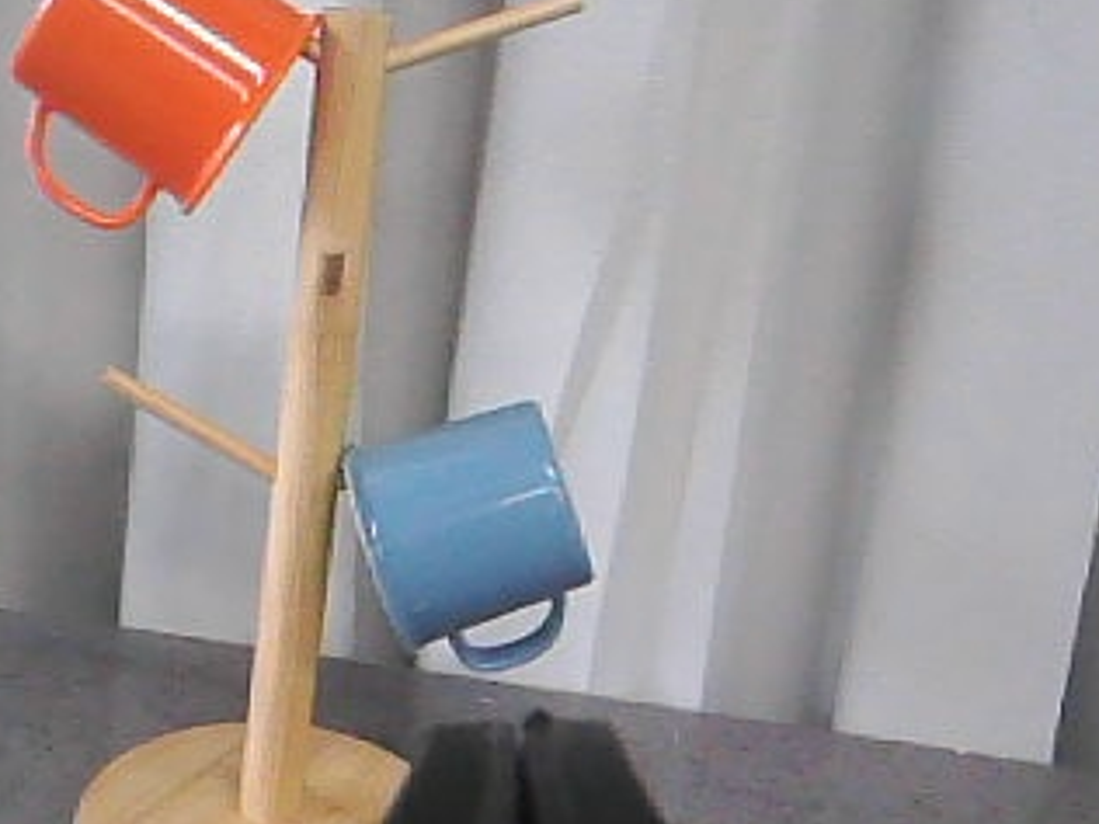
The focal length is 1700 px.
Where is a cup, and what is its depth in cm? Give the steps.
Position in the image: (158, 46)
Edge pixels: (39, 11), (236, 143)
Apparent size = √((236 - 39)² + (143 - 11)²) = 237 px
True size ≈ 6.8 cm
Distance from the camera = focal length · true size / apparent size = 1700 · 6.8 / 237 = 48.8 cm
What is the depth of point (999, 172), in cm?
65.7
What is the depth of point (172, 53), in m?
0.50
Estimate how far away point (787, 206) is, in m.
0.68
